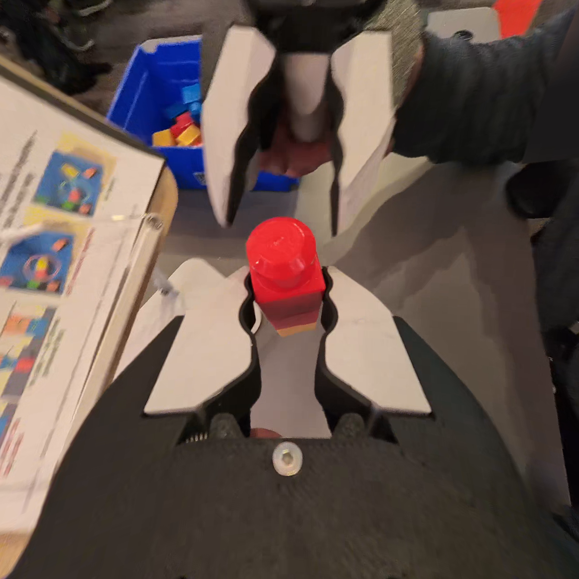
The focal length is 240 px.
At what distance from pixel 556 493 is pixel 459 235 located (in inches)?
12.24

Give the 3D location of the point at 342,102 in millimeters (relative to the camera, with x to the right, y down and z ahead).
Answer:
(24, -85, 110)

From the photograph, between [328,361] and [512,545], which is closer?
[512,545]

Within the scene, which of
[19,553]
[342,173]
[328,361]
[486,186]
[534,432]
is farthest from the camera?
[486,186]

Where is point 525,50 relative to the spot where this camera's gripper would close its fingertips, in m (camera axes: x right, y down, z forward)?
(0.242, -0.235, 0.107)

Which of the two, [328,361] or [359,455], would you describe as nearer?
[359,455]

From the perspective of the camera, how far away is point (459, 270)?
0.336m

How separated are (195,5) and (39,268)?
2741 millimetres

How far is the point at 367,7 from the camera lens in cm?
11.2

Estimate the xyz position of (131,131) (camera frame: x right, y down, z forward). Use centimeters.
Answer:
(-26.2, -26.3, 40.3)

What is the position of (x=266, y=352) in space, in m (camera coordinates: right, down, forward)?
(-0.032, 0.088, 0.341)

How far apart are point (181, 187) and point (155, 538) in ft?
1.579

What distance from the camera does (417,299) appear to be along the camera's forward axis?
333 mm

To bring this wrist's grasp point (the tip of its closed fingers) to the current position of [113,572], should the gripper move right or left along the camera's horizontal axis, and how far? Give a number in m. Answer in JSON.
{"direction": "left", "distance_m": 0.026}

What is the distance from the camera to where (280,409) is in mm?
318

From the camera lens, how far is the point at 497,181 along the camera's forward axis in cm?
36.3

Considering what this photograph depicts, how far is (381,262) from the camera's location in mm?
353

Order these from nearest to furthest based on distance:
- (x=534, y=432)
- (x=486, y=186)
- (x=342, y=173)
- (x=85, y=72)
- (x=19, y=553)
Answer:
(x=342, y=173) → (x=19, y=553) → (x=534, y=432) → (x=486, y=186) → (x=85, y=72)

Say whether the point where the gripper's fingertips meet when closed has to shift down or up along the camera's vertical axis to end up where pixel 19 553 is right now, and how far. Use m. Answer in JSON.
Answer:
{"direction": "down", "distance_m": 0.183}

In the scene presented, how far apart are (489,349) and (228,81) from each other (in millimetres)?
380

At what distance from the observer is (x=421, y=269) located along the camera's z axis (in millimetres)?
343

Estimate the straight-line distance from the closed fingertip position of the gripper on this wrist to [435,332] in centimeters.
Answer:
26.8

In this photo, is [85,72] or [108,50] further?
[108,50]

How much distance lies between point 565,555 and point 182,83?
32.08 inches

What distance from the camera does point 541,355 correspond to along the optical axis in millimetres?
295

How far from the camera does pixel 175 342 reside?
0.263ft

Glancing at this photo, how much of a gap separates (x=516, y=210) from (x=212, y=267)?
0.448m
